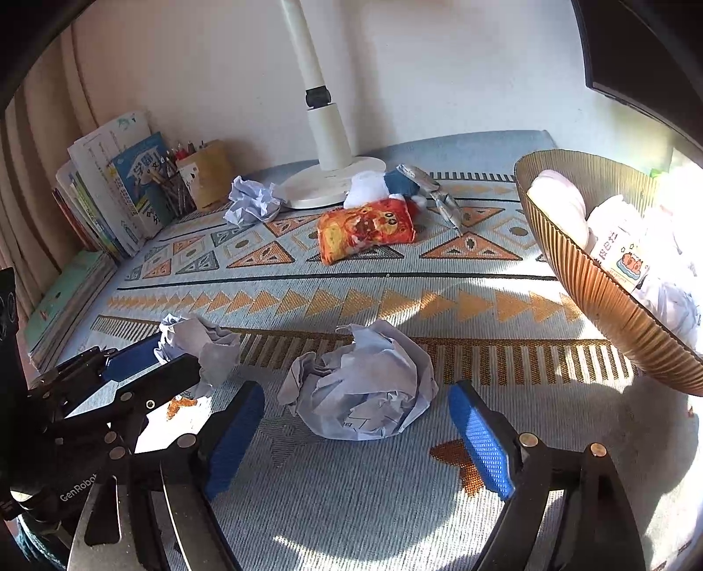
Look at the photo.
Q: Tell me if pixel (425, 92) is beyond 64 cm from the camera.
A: no
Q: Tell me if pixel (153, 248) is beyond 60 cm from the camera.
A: no
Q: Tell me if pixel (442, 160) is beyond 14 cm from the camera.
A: yes
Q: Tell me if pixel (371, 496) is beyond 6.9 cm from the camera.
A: yes
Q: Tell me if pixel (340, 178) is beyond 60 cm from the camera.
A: no
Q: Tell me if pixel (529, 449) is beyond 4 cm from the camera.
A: yes
